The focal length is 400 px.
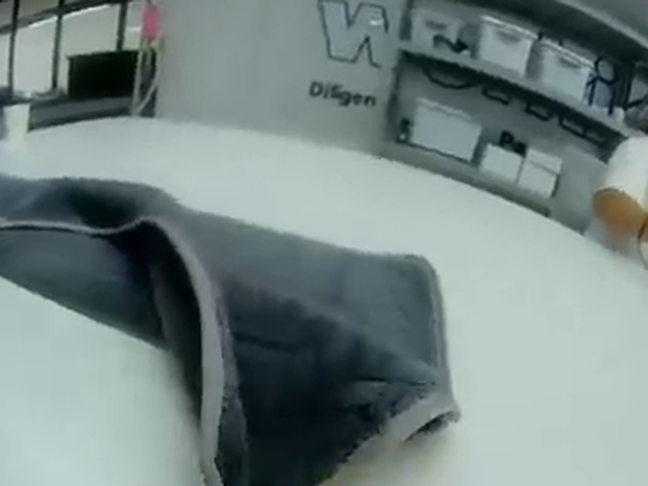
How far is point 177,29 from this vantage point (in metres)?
2.500

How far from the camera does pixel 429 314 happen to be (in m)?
0.246

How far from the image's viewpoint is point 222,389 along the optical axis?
4.55 inches

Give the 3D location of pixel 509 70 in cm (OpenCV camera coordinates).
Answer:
(94.3, -89.3, 170.3)

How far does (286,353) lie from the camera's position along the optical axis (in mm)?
172

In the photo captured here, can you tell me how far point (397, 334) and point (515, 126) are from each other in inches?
102.06

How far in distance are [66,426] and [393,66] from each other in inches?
84.03

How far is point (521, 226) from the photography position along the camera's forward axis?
68.9 centimetres

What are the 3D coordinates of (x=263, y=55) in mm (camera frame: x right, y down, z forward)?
(-359, -1346, 2576)

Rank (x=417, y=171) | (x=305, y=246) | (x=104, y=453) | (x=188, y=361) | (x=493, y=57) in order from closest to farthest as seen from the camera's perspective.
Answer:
(x=104, y=453) < (x=188, y=361) < (x=305, y=246) < (x=417, y=171) < (x=493, y=57)

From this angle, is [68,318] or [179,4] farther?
[179,4]

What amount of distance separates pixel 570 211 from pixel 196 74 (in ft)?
8.183

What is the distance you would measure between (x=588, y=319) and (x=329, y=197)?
1.114 ft

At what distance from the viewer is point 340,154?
90.9 cm

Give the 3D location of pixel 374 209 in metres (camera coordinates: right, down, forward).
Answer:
(0.064, -0.043, 0.499)

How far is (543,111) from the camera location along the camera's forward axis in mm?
2237

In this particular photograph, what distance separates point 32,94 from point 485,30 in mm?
3169

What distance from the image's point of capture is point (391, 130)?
8.394 feet

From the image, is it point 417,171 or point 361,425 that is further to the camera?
point 417,171

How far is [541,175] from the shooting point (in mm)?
2057

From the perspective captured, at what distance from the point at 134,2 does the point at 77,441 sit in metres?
4.331

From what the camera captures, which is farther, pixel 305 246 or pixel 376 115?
pixel 376 115

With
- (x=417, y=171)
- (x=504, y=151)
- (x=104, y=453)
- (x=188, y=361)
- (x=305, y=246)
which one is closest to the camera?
(x=104, y=453)
